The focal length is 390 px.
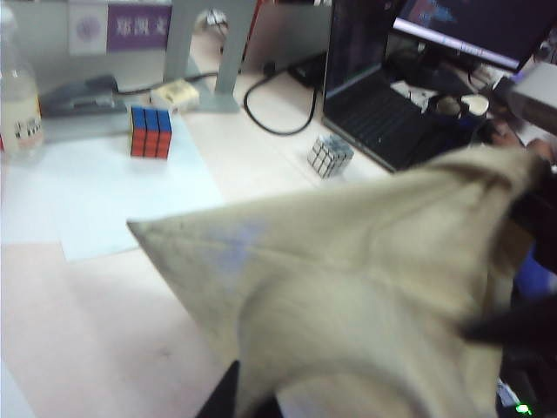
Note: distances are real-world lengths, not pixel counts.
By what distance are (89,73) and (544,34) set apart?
144.6 centimetres

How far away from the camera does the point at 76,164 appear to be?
59.3cm

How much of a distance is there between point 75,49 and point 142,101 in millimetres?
147

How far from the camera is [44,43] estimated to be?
0.581 meters

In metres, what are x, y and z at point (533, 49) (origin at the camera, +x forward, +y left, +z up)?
(1.386, -0.868, 0.564)

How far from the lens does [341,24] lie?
841 millimetres

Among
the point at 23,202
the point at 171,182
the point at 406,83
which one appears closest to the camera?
the point at 23,202

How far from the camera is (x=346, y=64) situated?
3.047ft

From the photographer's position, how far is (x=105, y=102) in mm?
678

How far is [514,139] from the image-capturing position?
3.534 ft

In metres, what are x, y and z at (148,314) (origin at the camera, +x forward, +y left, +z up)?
(0.482, 0.167, -0.127)

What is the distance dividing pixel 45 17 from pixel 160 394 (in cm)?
52.8

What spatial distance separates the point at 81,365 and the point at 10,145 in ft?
1.020

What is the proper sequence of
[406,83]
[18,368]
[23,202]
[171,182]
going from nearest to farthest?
[18,368] → [23,202] → [171,182] → [406,83]

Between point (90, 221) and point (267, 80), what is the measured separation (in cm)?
58.0

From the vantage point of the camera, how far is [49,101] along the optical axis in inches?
24.23

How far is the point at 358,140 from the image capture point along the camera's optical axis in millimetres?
897

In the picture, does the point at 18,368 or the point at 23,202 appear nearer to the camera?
the point at 18,368

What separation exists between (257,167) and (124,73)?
0.289 metres

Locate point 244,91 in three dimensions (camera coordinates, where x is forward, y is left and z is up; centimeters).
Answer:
(89.9, 9.5, 27.1)

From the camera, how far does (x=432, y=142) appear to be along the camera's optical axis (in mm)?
668

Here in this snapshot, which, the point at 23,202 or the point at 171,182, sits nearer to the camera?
the point at 23,202

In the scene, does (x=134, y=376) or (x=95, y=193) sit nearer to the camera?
(x=134, y=376)
